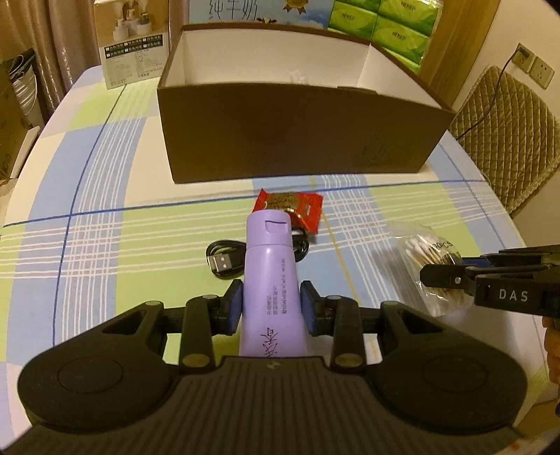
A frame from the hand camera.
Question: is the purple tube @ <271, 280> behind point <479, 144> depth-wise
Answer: Nope

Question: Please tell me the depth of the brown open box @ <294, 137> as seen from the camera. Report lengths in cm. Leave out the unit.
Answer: 25.5

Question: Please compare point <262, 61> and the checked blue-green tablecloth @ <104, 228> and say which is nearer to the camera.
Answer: checked blue-green tablecloth @ <104, 228>

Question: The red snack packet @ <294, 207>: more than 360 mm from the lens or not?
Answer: Nope

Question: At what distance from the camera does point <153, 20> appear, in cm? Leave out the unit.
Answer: 31.4

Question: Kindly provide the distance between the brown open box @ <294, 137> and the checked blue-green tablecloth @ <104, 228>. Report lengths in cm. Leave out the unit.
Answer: 22.1

